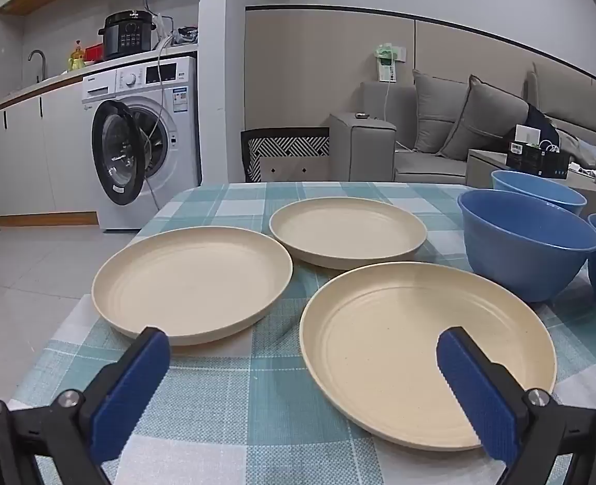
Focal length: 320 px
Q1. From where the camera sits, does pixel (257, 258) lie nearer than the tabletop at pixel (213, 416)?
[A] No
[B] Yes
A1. [A] No

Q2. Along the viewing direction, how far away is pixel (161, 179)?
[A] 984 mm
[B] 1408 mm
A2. [B] 1408 mm

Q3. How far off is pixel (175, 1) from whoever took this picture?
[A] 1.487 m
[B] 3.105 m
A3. [A] 1.487 m

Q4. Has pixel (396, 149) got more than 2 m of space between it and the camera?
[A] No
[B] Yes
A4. [A] No

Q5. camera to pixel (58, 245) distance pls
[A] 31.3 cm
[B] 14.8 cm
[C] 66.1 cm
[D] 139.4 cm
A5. [D] 139.4 cm

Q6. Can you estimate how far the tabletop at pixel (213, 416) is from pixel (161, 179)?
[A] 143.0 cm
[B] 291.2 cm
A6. [A] 143.0 cm

